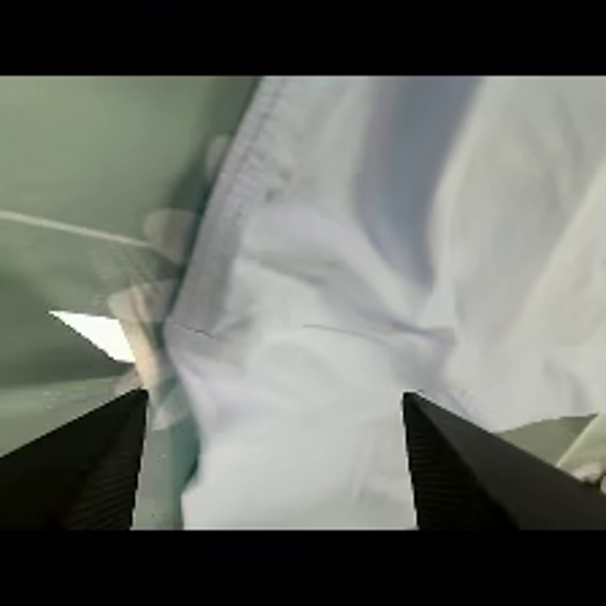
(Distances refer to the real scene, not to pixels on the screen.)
**Can you estimate how far the spot at [388, 263] is from the spot at [507, 323]?**
11.6cm.

**how far away is the spot at [190, 366] from the camera in this shot**
19.2cm.

**Say which is more distant from the camera: the spot at [388, 263] or the spot at [374, 382].**
The spot at [374, 382].

**Determine whether the spot at [507, 323] or the spot at [528, 390] is closer to the camera.**
The spot at [507, 323].

**is the camera less than 40cm away from the spot at [334, 480]
Yes or no?**
Yes.

